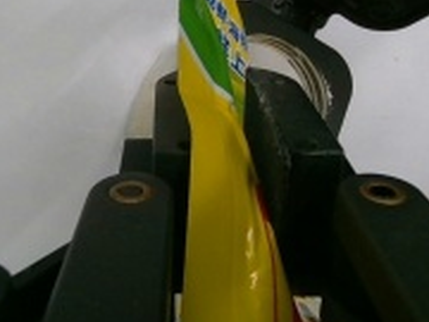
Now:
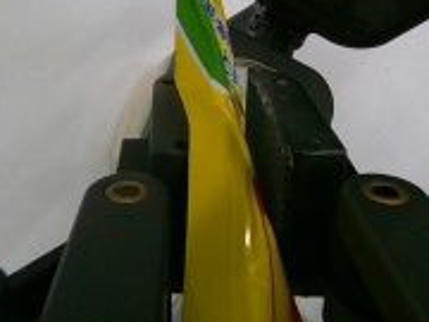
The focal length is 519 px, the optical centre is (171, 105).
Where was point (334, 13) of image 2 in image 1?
out of view
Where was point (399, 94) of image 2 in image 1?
[406, 84]
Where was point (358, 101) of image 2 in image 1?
[367, 89]
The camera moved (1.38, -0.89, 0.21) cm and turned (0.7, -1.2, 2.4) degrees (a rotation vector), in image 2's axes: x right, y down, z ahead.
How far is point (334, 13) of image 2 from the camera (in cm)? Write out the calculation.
Match in image 1: out of view, so can't triangulate
Depth ≈ 20.5 cm
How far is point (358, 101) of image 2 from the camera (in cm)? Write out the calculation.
Match in image 1: (367, 89)
Lens distortion: small
Without the rotation = (367, 89) rotated by (-0.7, 1.2, -2.4) degrees = (379, 87)
Shift in x = 379 − 358 = 21 px
Pixels from centre = 379 − 171 = 208 px
Depth = (focal length × move right − pixels from centre × move ahead) ÷ shift = (519 × 1.38 − 208 × 0.21) ÷ 21 = (716.22 − 43.68) ÷ 21 = 672.54 ÷ 21 = 32.0 cm
